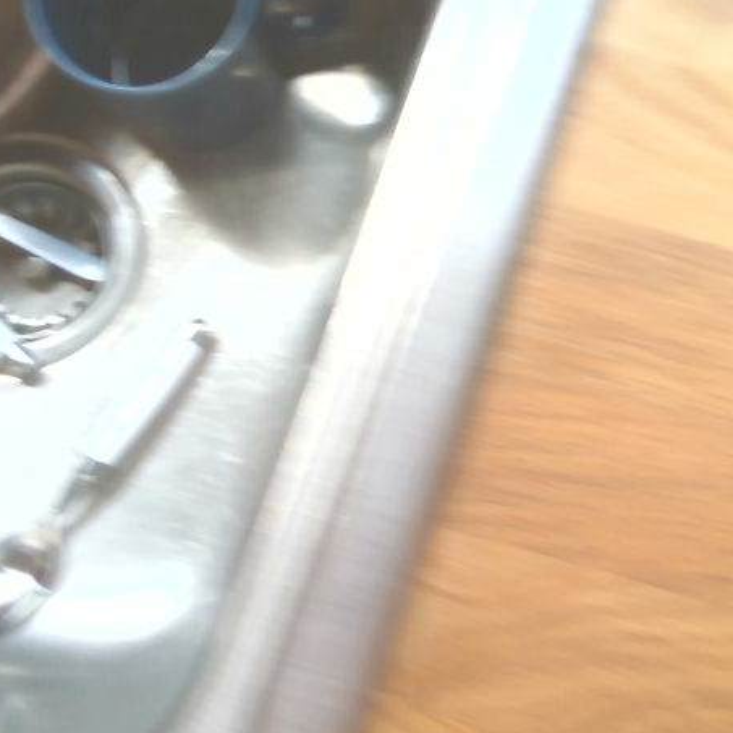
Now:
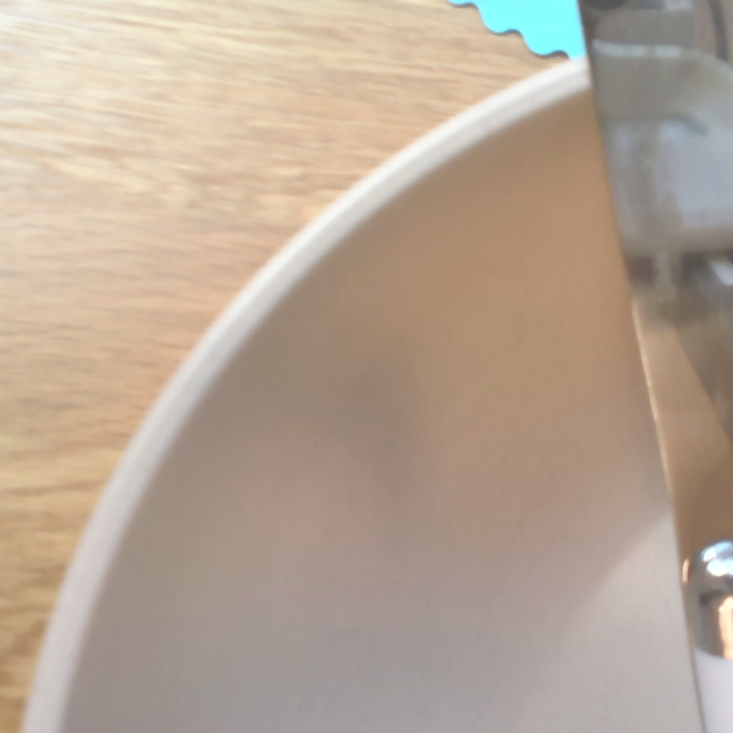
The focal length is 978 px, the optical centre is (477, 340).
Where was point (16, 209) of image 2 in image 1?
[712, 446]
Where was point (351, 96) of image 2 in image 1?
out of view
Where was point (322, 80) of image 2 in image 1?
out of view
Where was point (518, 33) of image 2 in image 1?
out of view
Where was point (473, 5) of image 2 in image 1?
out of view
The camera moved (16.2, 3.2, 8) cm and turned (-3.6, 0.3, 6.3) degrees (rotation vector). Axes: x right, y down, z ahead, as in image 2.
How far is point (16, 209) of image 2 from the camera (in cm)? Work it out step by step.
Match in image 1: (712, 446)
Lens distortion: small
With the camera's turn undone = (712, 446) rotated by (3.6, -0.3, -6.3) degrees = (712, 358)
Shift in x = 712 - 16 = 696 px
Pixels from centre = 712 - 477 = 235 px
Depth = (focal length · move right - pixels from centre · move ahead) / shift = (978 · 16.2 - 235 · 8) / 696 = (15843.6 - 1880) / 696 = 13963.6 / 696 = 20.1 cm
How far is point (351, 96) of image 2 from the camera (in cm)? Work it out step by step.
Match in image 1: out of view, so can't triangulate
Estimated depth ≈ 20.8 cm
